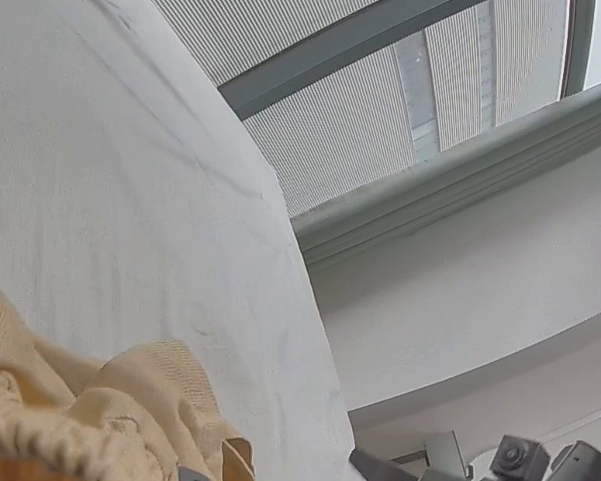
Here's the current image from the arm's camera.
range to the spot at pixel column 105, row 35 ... 471 mm
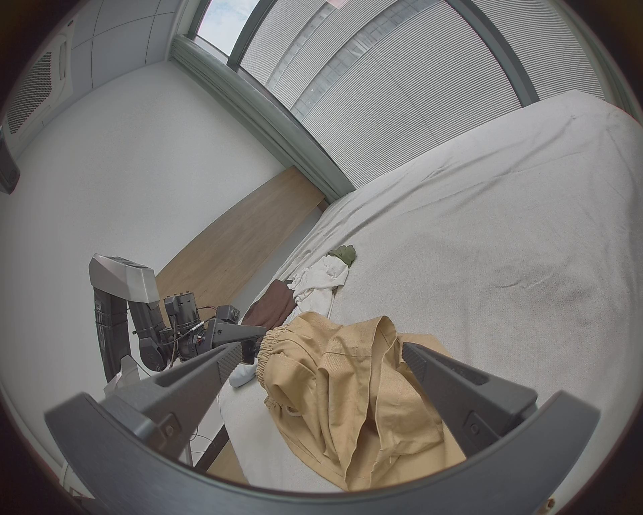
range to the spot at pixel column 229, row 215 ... 971 mm
